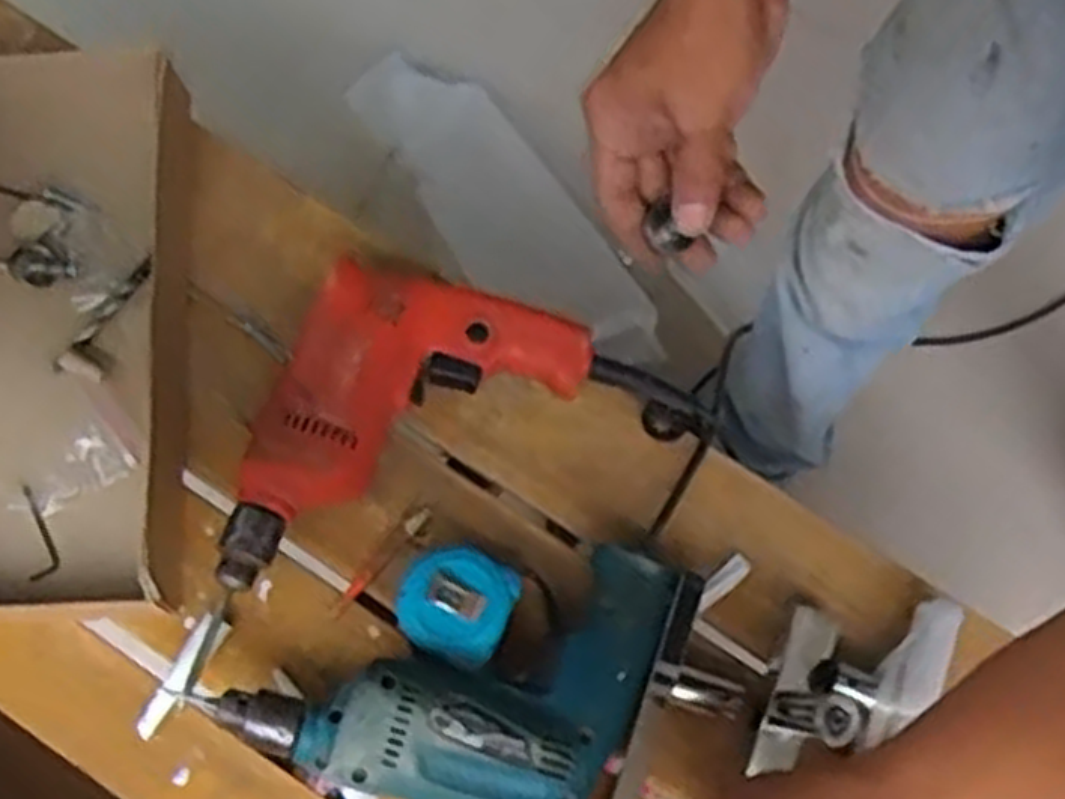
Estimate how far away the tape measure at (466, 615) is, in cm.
67.1
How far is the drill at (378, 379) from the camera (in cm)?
68.4
